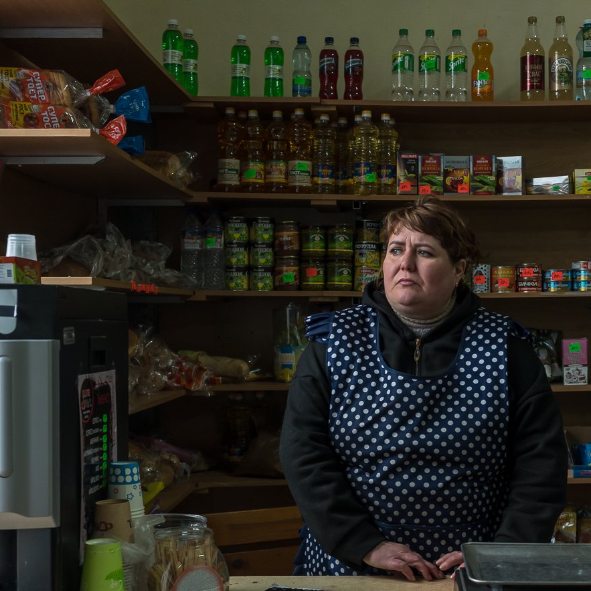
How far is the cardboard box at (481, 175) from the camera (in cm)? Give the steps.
Endpoints: (483, 155), (483, 195)
True size ≈ 17.1 cm
Size in the image = 195 - 155 = 40 px
Focal length ≈ 860 px
Depth = focal length * true size / size in the image = 860 * 17.1 / 40 = 367.7 cm
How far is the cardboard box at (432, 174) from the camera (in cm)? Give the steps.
Endpoints: (430, 153), (430, 194)
True size ≈ 17.3 cm
Size in the image = 194 - 153 = 41 px
Depth = focal length * true size / size in the image = 860 * 17.3 / 41 = 362.9 cm
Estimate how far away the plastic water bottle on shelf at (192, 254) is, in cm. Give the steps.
Endpoints: (195, 213), (194, 287)
True size ≈ 31.6 cm
Size in the image = sqrt((195 - 194)^2 + (287 - 213)^2) = 74 px
Depth = focal length * true size / size in the image = 860 * 31.6 / 74 = 367.2 cm
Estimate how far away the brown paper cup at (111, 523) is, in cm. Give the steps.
Endpoints: (122, 499), (122, 541)
True size ≈ 6.6 cm
Size in the image = 541 - 499 = 42 px
Depth = focal length * true size / size in the image = 860 * 6.6 / 42 = 135.1 cm
